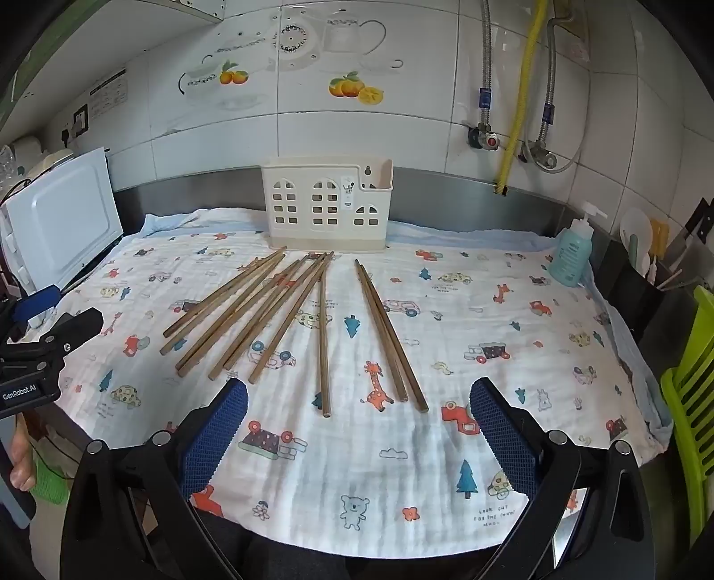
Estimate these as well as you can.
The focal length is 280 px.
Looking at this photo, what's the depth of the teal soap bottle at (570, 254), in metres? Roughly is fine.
The teal soap bottle at (570, 254) sits about 0.37 m away.
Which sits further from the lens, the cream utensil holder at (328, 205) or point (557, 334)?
That's the cream utensil holder at (328, 205).
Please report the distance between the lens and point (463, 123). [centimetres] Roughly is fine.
Maybe 41 cm.
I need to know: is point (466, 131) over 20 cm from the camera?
Yes
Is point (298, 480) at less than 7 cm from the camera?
No
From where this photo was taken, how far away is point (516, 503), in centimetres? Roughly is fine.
It's roughly 15 cm from the lens.
